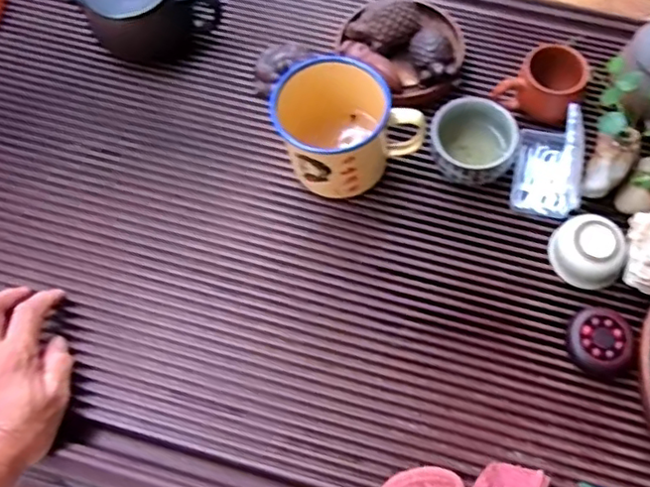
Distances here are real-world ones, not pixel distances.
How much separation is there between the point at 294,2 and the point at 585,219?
37.9 centimetres

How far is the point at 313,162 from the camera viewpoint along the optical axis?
0.504 m

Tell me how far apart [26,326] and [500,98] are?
0.444 metres

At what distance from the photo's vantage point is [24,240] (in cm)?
57.9

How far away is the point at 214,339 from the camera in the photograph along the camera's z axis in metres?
0.530

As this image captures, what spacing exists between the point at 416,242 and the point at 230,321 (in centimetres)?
17.7

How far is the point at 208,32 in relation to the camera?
2.081ft

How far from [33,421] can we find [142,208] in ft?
0.655

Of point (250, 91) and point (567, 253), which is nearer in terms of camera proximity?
point (567, 253)

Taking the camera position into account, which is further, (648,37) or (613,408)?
(648,37)

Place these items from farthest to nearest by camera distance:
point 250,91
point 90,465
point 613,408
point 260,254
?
point 250,91, point 260,254, point 90,465, point 613,408

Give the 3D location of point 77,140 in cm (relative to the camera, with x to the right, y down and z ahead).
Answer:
(-23.8, -10.3, 63.1)

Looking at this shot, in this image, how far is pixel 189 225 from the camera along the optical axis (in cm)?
56.9

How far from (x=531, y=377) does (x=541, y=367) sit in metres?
0.012

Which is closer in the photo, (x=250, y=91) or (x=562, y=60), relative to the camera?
(x=562, y=60)

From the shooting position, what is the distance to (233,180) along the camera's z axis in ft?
1.915

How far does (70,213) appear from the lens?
583 millimetres

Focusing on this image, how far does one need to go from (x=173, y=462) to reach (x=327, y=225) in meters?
0.231

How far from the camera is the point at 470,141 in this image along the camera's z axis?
536 mm

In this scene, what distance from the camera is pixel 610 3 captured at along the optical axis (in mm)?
667

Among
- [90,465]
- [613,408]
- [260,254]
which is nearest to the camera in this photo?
[613,408]

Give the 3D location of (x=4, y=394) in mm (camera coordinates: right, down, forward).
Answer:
(-223, 107, 471)

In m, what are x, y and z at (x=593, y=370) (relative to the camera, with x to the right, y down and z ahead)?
(0.213, 0.101, 0.450)
